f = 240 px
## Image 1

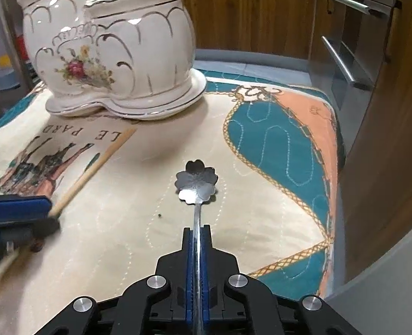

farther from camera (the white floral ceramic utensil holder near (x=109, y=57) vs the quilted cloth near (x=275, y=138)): quilted cloth
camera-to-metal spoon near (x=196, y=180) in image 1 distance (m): 0.15
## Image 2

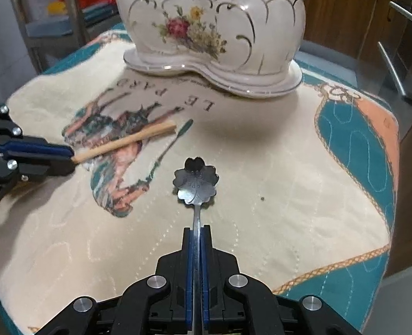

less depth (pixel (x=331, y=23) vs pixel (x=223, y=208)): pixel (x=223, y=208)
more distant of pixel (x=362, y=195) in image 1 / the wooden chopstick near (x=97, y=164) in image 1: pixel (x=362, y=195) in image 1
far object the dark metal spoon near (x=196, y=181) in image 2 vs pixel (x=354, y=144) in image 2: pixel (x=354, y=144) in image 2
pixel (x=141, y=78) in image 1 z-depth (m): 0.16
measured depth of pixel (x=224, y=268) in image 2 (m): 0.09
